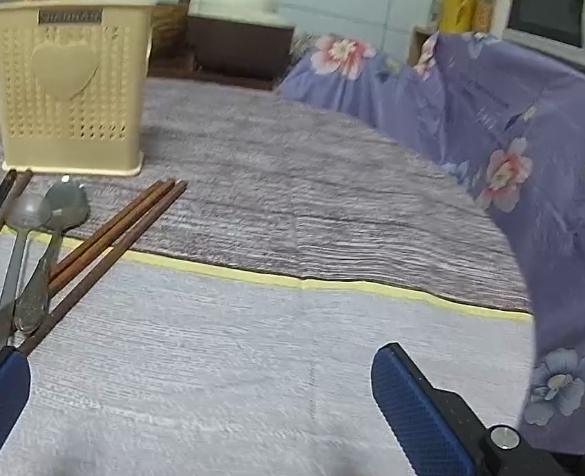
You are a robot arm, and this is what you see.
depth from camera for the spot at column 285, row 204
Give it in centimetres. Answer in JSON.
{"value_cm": 36.3}
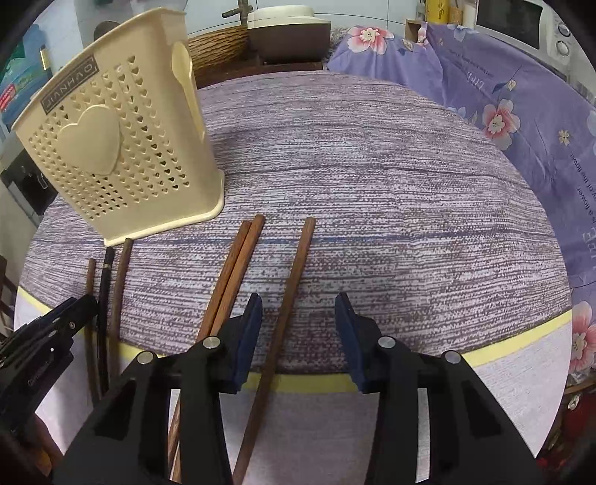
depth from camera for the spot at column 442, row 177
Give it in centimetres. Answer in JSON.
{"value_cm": 18.2}
